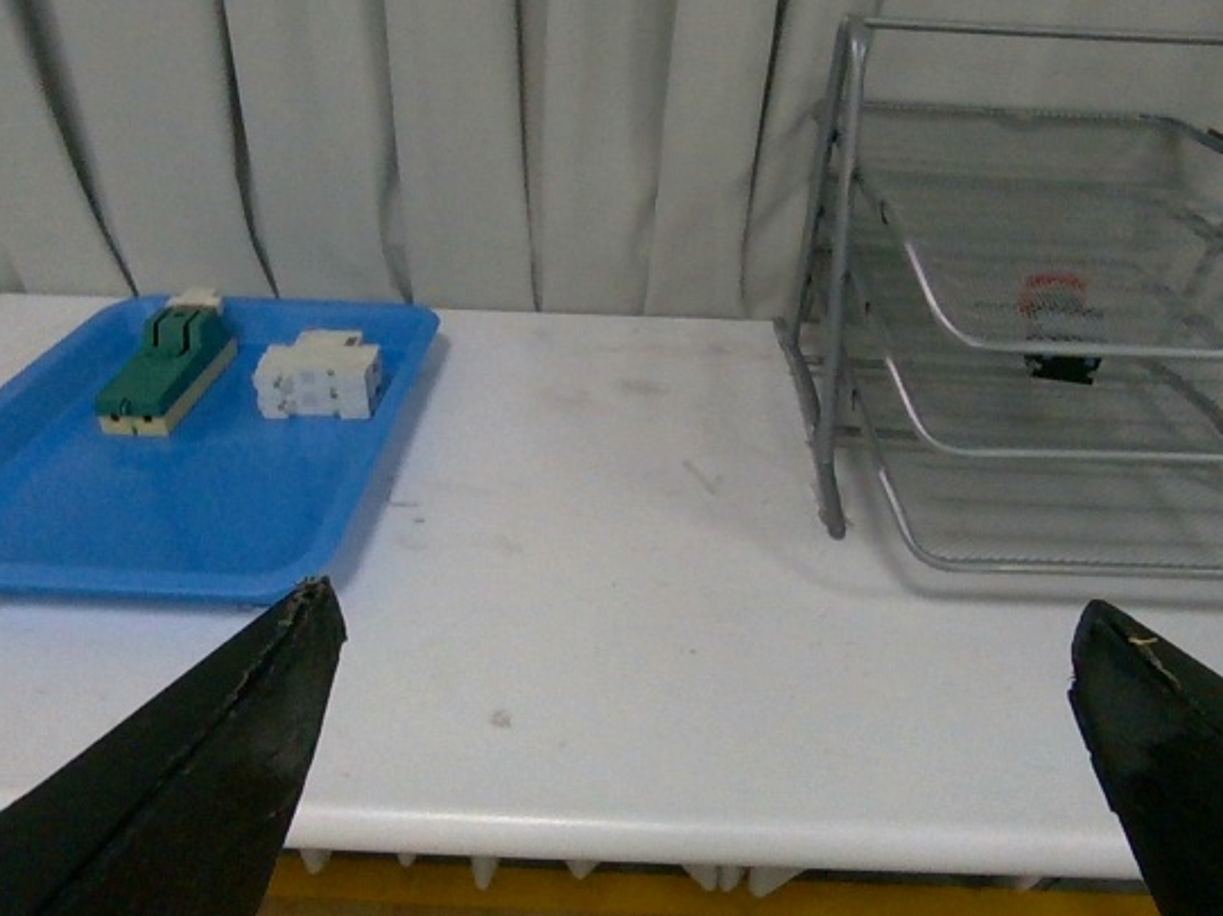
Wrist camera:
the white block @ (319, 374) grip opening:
8 centimeters.
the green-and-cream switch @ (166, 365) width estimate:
5 centimeters.
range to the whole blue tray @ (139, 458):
57 centimeters.
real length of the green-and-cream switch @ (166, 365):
12 centimeters.
